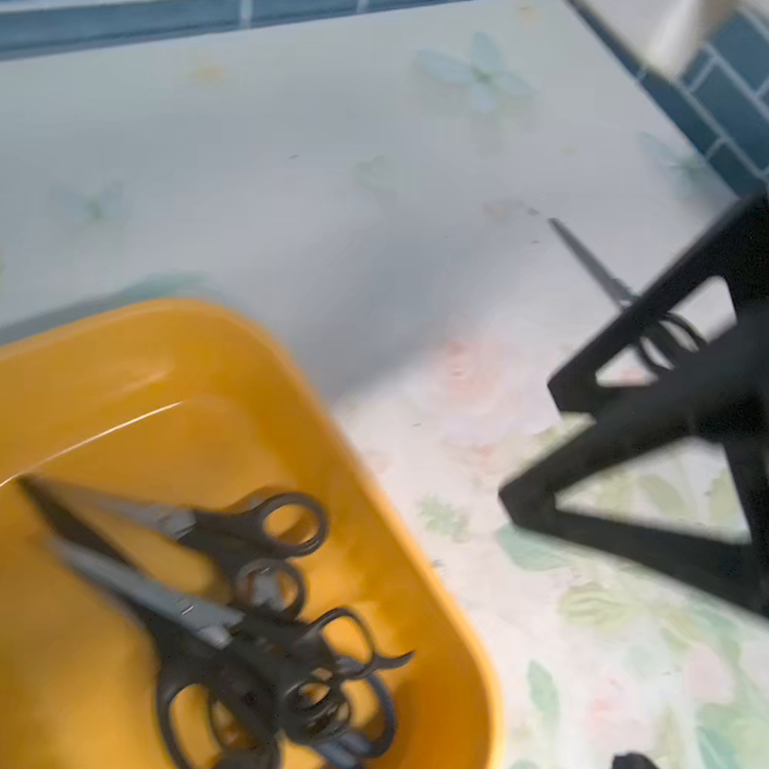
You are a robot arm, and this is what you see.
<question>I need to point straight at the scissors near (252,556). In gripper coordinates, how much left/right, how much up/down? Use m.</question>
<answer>0.085 meters to the left and 0.061 meters down</answer>
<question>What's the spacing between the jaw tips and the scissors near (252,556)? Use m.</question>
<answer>0.173 meters</answer>
